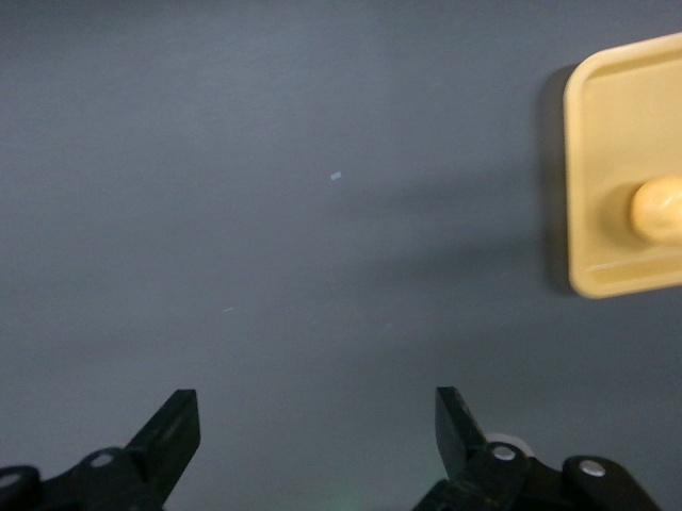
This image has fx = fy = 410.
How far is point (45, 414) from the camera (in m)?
0.584
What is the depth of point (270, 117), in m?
0.446
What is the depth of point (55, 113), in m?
0.450
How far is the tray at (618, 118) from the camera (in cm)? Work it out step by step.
Physical size ≈ 26.2 cm
Opposite edges: (623, 46), (623, 293)
Size in the image = 293 − 46 = 247 px
Depth = focal length × physical size / size in the image = 410 × 26.2 / 247 = 43.5 cm
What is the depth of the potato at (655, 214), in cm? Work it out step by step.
Physical size ≈ 6.8 cm
Opposite edges: (655, 179), (655, 243)
Size in the image = 243 − 179 = 64 px
Depth = focal length × physical size / size in the image = 410 × 6.8 / 64 = 43.6 cm
